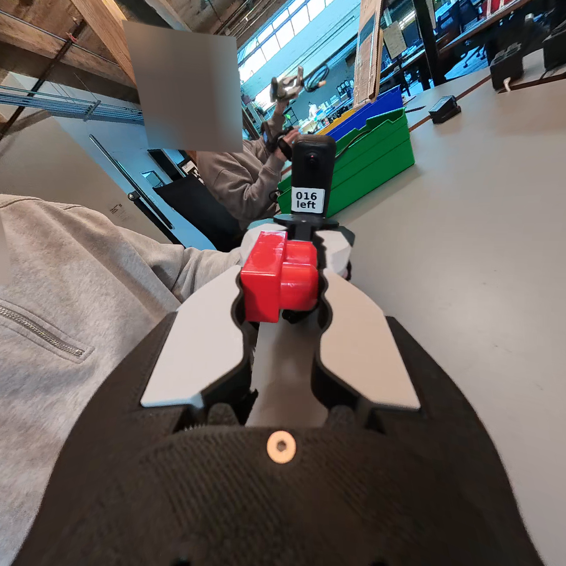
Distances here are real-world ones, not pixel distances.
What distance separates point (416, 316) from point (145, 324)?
about 34.7cm
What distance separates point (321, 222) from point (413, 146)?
about 49.1cm
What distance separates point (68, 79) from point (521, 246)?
about 548.0cm
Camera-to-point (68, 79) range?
about 344.4cm
